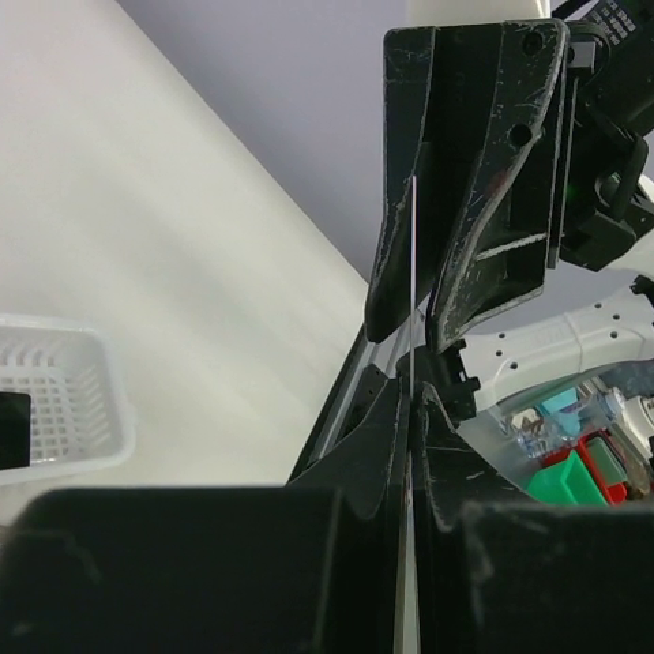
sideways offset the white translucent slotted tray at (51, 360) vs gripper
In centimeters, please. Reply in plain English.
25.0cm to the left.

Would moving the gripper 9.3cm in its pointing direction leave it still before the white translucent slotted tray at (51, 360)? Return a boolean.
True

